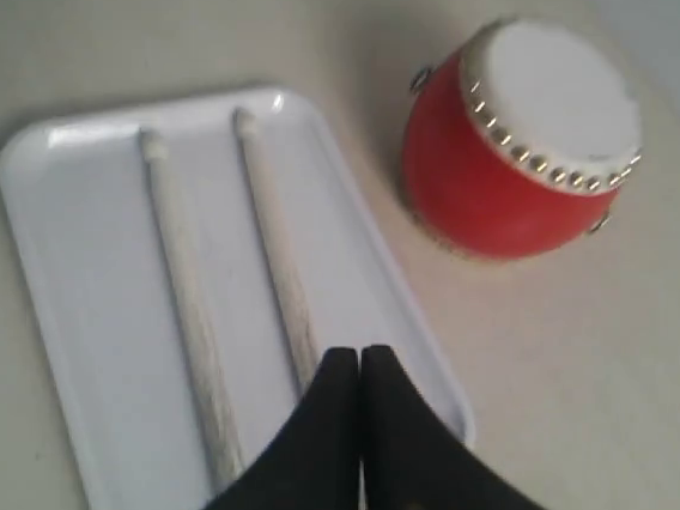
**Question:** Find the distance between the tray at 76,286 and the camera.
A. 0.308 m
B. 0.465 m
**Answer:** A

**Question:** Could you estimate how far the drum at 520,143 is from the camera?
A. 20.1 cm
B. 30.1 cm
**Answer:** B

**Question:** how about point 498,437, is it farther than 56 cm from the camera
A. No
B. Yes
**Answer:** A

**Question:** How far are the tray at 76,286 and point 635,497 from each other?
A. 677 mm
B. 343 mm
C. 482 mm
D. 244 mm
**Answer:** B

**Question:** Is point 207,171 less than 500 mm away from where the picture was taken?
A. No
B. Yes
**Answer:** B

